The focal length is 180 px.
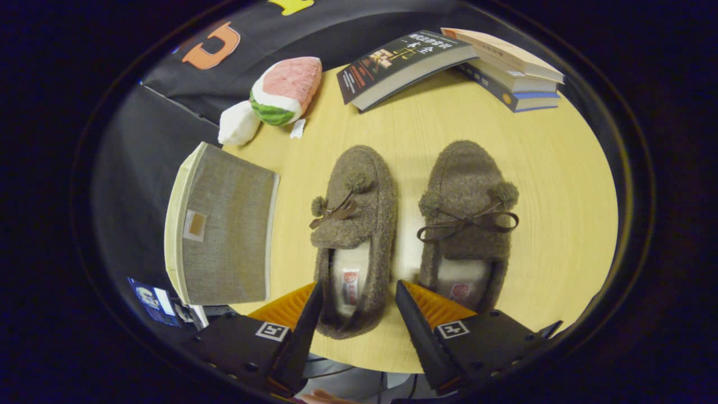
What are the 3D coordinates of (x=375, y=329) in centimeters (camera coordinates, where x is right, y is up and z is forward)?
(1.4, -17.8, 17.4)

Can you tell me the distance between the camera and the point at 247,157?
1.314 ft

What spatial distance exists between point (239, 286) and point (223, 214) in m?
0.13

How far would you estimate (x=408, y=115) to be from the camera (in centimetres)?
24.3

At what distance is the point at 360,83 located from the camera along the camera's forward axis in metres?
0.24

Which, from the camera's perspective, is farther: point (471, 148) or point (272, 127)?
point (272, 127)

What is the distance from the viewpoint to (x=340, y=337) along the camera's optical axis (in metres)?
0.12

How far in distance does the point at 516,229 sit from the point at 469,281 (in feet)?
0.31

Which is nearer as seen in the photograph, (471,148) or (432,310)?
(432,310)

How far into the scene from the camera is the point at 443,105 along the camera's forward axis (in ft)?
0.74

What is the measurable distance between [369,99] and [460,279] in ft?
1.01

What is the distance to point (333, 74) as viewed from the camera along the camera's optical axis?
38.0 centimetres

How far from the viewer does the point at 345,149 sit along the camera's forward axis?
268mm

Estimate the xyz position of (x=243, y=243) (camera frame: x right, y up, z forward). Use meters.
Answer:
(-0.188, -0.069, 0.229)

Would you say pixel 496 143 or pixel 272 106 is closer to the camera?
pixel 496 143

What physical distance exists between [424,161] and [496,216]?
0.13m

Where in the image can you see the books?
(449,62)

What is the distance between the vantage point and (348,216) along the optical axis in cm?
15.7

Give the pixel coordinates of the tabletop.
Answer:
[555,185]
